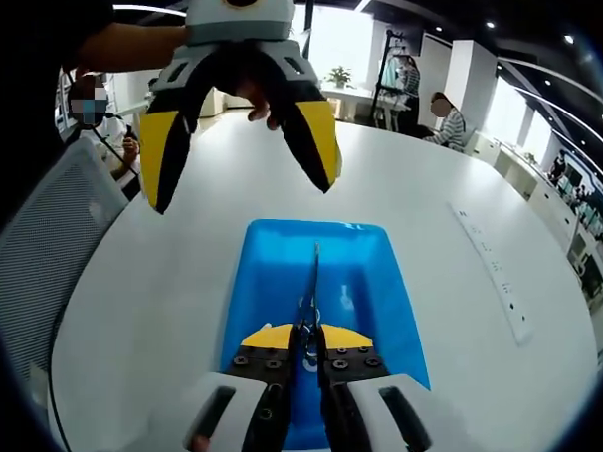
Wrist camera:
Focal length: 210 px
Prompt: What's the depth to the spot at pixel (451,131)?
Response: 1461 mm.

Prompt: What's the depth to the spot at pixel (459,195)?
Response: 367 mm.

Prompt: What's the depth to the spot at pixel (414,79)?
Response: 1482 mm.

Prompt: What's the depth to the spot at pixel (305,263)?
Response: 204 mm.

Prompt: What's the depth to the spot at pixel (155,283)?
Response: 176 mm.

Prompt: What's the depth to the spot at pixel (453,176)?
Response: 442 mm.

